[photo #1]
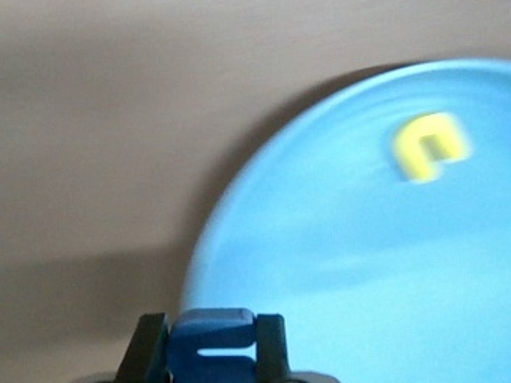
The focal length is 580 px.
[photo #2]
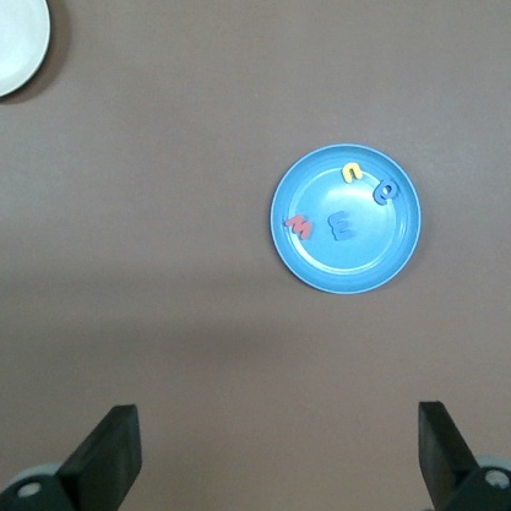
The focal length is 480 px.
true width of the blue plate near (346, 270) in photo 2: 8 inches
